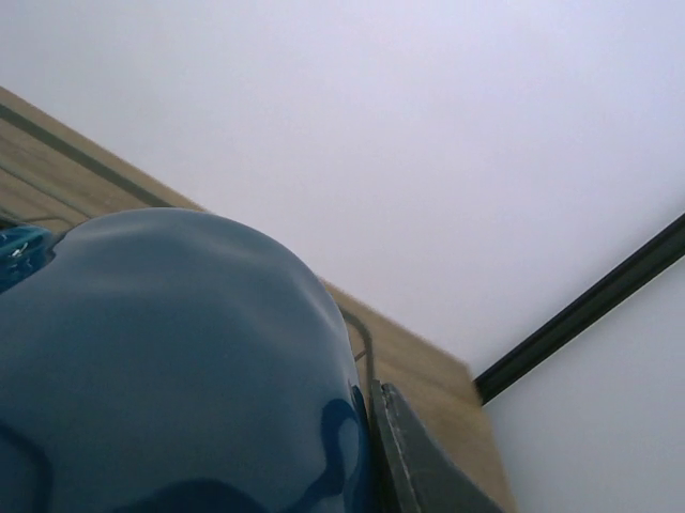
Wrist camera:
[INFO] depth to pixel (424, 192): 21.0 in
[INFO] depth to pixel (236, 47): 17.7 in
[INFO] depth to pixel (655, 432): 18.0 in
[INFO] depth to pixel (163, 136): 19.6 in
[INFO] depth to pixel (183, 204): 21.0 in
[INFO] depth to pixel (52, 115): 19.1 in
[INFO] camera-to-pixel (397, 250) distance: 22.7 in
